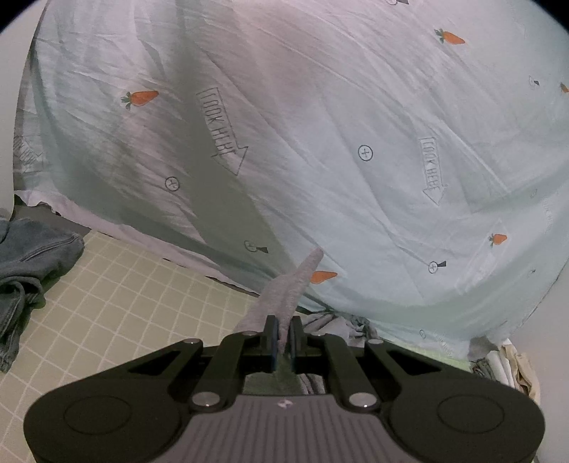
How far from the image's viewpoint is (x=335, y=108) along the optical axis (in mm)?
377

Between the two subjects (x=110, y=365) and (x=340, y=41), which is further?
(x=340, y=41)

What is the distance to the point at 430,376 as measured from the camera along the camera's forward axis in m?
0.064

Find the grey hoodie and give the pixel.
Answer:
[280, 295]

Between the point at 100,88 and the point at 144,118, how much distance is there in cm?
11.6

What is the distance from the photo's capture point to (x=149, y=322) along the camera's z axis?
36.3cm

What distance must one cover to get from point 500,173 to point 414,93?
285 mm

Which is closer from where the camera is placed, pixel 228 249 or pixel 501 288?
pixel 228 249

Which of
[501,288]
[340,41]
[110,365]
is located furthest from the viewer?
[501,288]

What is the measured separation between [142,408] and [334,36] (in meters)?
0.490

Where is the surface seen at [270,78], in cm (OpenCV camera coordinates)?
(-2.2, -27.6, 34.1)

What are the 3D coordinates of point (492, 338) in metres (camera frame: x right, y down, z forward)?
(0.798, 0.308, 0.756)

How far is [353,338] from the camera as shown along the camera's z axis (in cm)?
56.1

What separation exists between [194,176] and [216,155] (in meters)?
0.062

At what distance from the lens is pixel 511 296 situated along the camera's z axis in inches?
24.65

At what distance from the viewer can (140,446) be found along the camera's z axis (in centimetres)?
3.9

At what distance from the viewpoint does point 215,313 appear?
45.3 centimetres

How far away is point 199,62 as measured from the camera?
316mm
